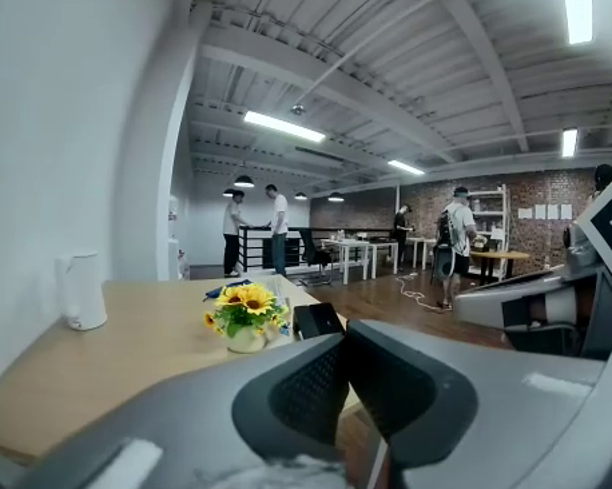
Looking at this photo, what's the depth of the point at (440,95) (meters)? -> Approximately 1.91 metres.
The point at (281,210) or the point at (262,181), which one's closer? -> The point at (281,210), I think.
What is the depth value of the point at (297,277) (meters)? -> I'd say 3.98 metres.
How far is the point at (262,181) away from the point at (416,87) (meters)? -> My estimate is 4.42 metres.
